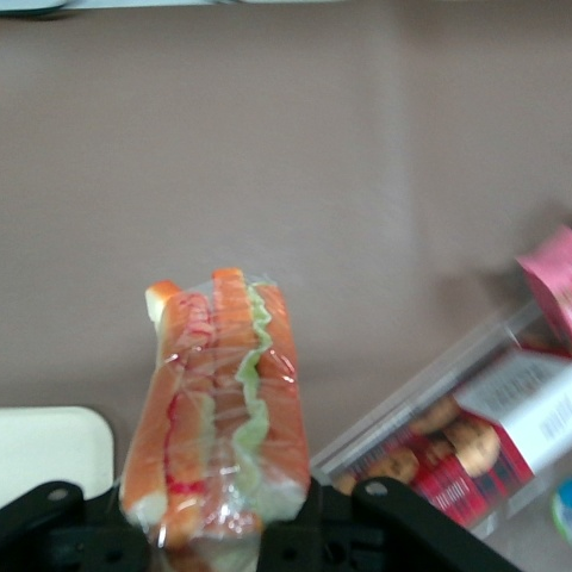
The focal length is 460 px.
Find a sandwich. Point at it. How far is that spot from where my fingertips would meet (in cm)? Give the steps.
Where the fingertips would meet: pixel (232, 444), depth: about 15.5 cm
Sandwich: pixel (215, 411), depth: about 11.2 cm
Forward = object depth - fingertip depth = 11.2 - 15.5 = -4.3 cm
Right of the fingertips: about -0.2 cm
Down from the fingertips: about -2.3 cm
Total distance = sqrt(forward^2 + right^2 + down^2) = sqrt((-4.3)^2 + (-0.2)^2 + (-2.3)^2) = 4.9 cm
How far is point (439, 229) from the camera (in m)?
0.44
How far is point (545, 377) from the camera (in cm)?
33.0
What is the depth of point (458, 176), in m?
0.45
